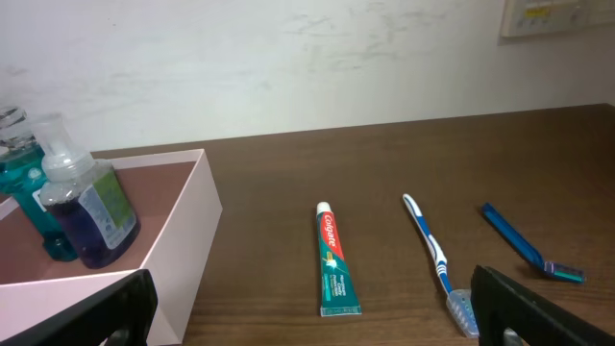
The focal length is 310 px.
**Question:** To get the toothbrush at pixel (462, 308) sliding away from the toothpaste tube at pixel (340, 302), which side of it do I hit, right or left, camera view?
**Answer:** left

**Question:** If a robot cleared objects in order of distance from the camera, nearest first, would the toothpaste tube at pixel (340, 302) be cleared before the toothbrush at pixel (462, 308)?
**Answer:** no

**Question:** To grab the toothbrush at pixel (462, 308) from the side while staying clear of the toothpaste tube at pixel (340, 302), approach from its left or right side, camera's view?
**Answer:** right

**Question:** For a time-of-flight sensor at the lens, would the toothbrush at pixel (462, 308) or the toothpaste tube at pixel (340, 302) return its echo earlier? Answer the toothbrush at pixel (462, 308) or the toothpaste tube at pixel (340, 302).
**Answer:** the toothbrush

